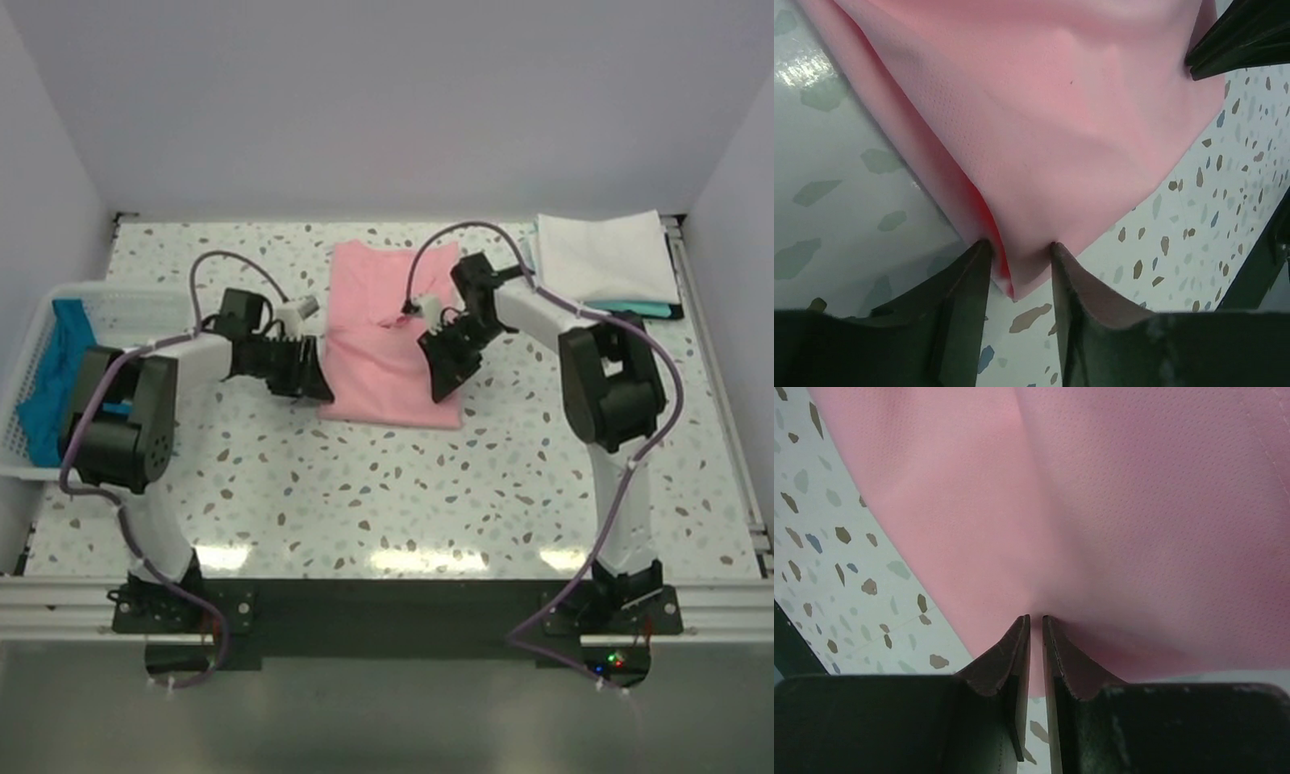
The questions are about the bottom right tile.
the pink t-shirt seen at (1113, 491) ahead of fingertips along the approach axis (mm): 12
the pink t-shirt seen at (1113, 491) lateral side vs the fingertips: right
